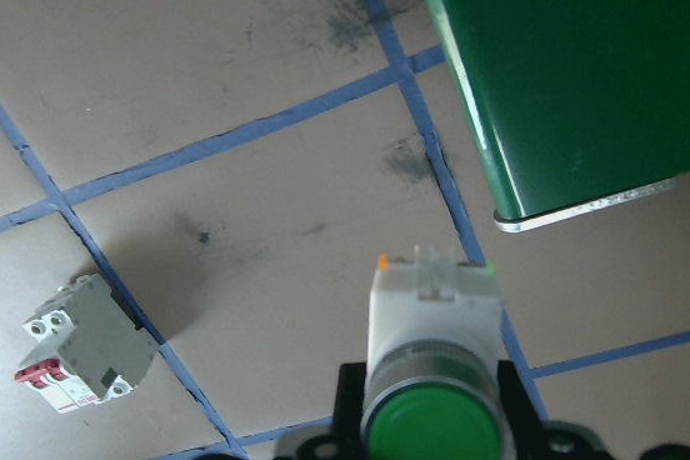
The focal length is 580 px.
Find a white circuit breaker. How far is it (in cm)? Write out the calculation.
Position in the image: (91, 356)
Edges: (38, 309), (122, 394)
Apparent size = √((122 - 38)² + (394 - 309)²) = 120 px
Actual size ≈ 7.8 cm
Depth = focal length × actual size / apparent size = 580 × 7.8 / 120 = 37.7 cm
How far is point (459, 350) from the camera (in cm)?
12.1
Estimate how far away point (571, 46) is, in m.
0.240
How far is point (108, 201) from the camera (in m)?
0.377
